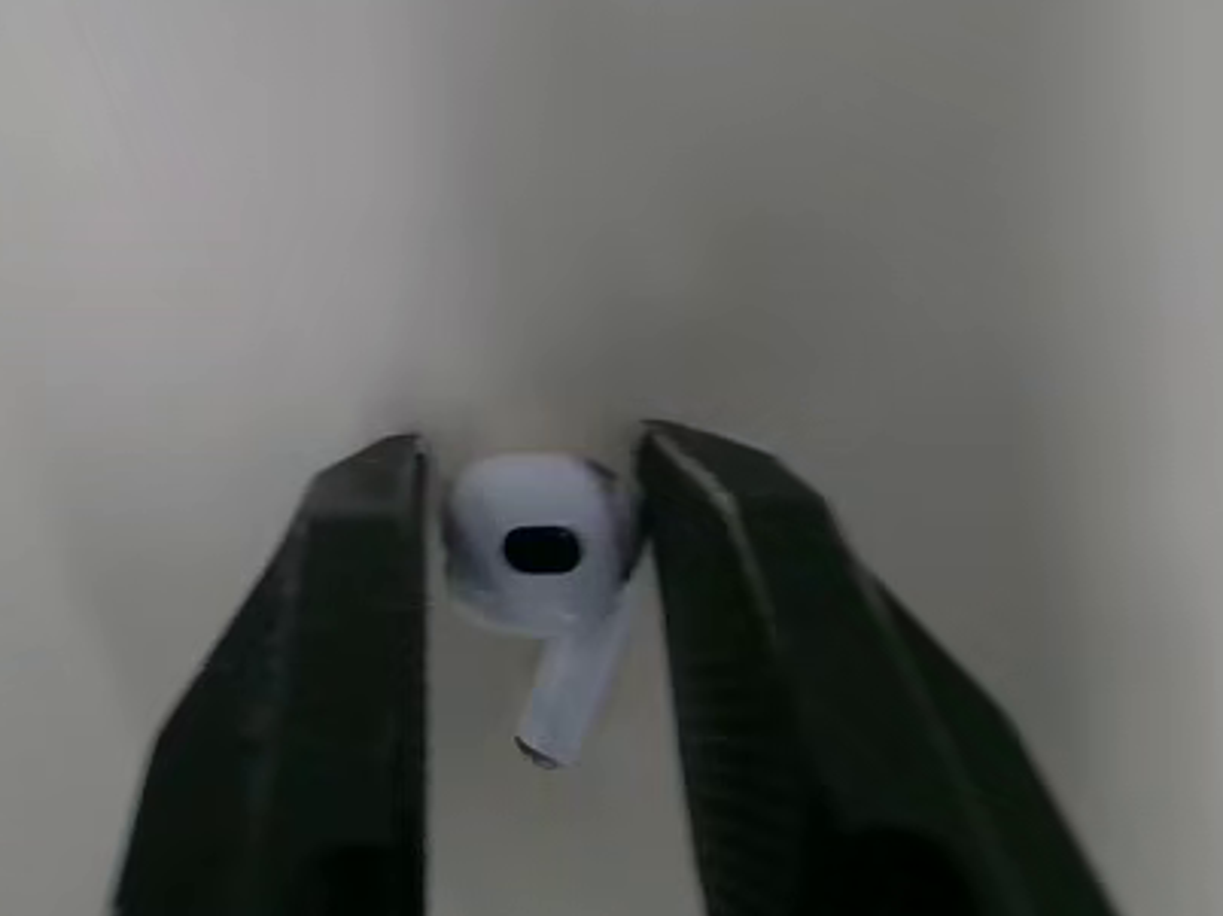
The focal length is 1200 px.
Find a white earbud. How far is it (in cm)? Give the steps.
Pixel: (540, 527)
Opposite edges: (463, 610), (631, 610)
Apparent span = 631 − 463 = 168 px
Actual span ≈ 1.4 cm
Depth = focal length × actual span ÷ apparent span = 1200 × 1.4 ÷ 168 = 10.0 cm
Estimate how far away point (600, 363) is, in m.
0.10
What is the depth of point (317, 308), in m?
0.10
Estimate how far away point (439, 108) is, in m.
0.09
